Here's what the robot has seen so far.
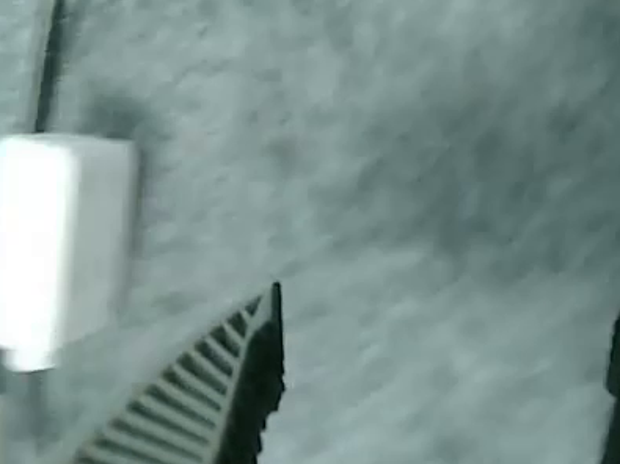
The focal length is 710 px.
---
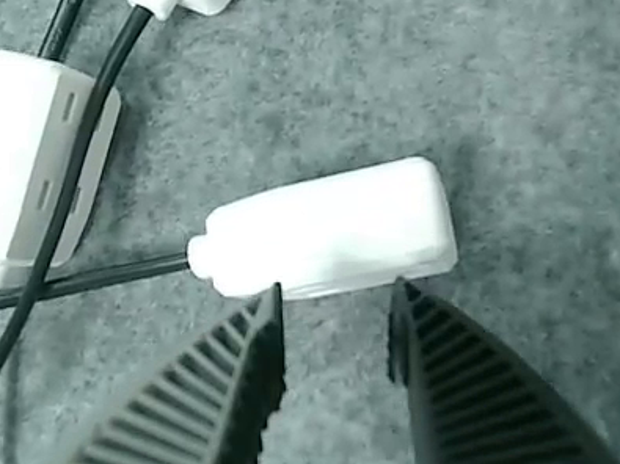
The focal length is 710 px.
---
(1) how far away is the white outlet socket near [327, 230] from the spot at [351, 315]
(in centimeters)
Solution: 3.2 cm
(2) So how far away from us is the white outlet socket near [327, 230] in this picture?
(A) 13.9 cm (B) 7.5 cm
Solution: A
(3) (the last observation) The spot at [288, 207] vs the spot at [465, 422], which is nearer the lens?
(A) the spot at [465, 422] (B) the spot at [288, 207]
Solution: A
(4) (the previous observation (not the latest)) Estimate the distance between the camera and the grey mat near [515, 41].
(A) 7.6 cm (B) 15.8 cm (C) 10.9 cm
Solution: B
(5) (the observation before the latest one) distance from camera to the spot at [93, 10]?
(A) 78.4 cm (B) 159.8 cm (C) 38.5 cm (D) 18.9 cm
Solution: D
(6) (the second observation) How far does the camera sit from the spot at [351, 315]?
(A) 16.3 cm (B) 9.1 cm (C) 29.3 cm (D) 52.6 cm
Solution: A
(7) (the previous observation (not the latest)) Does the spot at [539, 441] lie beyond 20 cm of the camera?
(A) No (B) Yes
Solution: A
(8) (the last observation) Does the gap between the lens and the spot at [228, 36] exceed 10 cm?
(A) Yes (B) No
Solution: A
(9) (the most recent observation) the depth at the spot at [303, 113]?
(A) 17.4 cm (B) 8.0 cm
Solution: A
